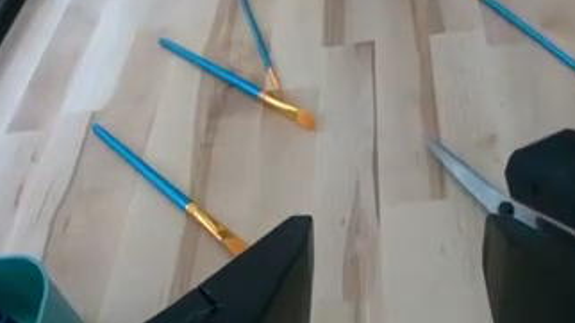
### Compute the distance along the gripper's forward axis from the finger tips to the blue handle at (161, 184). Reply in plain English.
Only counting the approach direction, the blue handle at (161, 184) is forward of the fingertip plane by 27.4 cm.

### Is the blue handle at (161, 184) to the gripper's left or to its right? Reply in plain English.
In this image, the blue handle at (161, 184) sits on the gripper's left.

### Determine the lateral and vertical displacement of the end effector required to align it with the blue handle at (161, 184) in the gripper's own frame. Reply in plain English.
The in-plane displacement from the gripper axis to the blue handle at (161, 184) amounts to 14.2 cm to the left and 11.6 cm down.

